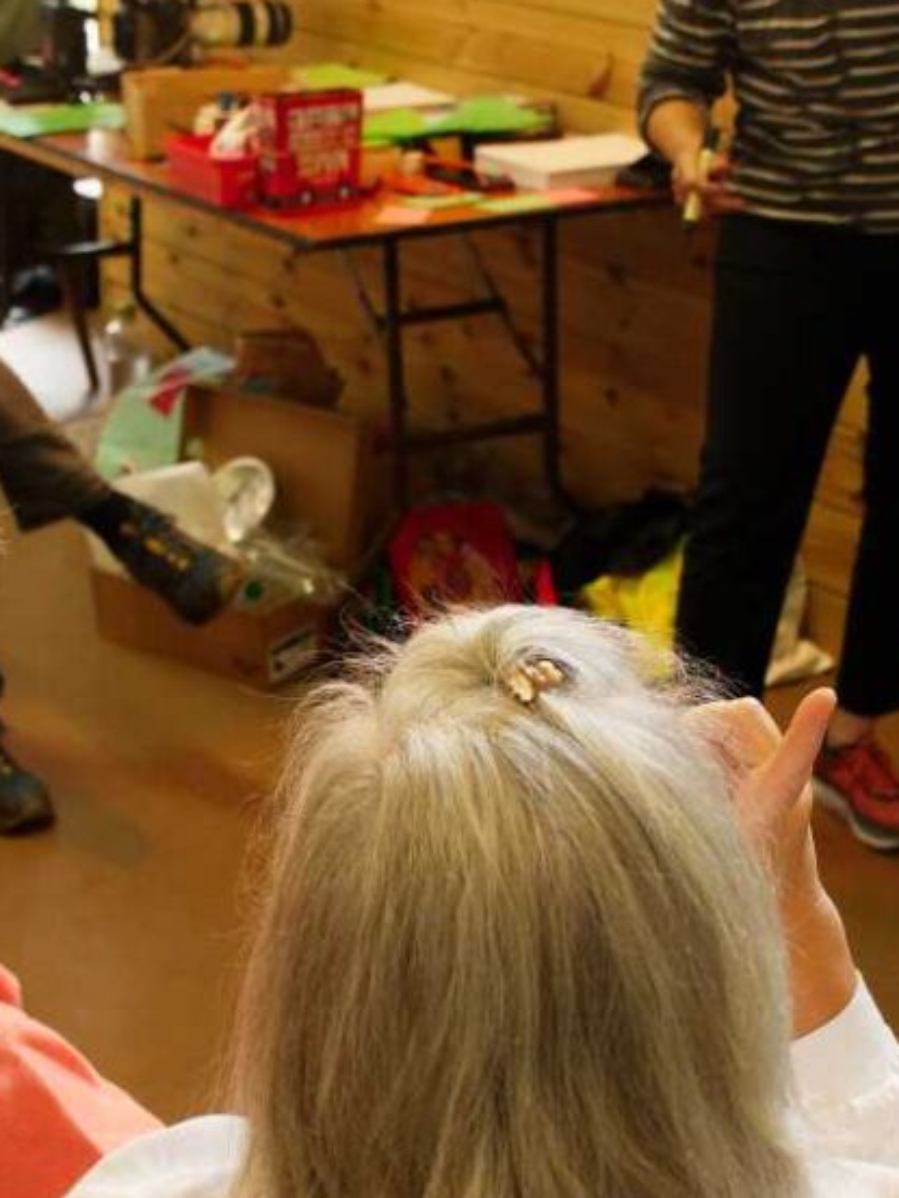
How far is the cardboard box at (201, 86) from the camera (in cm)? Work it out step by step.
Edge pixels: (121, 99), (286, 85)
Physical span ≈ 28.2 cm
Apparent span = √((286 − 121)² + (99 − 85)²) = 166 px
Focal length ≈ 2220 px
Depth = focal length × physical span / apparent span = 2220 × 28.2 / 166 = 377.1 cm
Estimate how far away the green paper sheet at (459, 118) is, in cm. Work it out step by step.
Edge pixels: (363, 131), (554, 114)
Physical span ≈ 32.5 cm
Apparent span = √((554 − 363)² + (131 − 114)²) = 192 px
Depth = focal length × physical span / apparent span = 2220 × 32.5 / 192 = 375.8 cm
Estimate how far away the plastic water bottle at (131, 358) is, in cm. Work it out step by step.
Edge pixels: (120, 307), (123, 391)
Physical span ≈ 19.3 cm
Apparent span = √((123 − 120)² + (391 − 307)²) = 84 px
Depth = focal length × physical span / apparent span = 2220 × 19.3 / 84 = 510.1 cm
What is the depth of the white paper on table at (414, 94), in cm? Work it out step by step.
Edge pixels: (362, 100), (456, 95)
Physical span ≈ 16.8 cm
Apparent span = √((456 − 362)² + (100 − 95)²) = 94 px
Depth = focal length × physical span / apparent span = 2220 × 16.8 / 94 = 396.8 cm
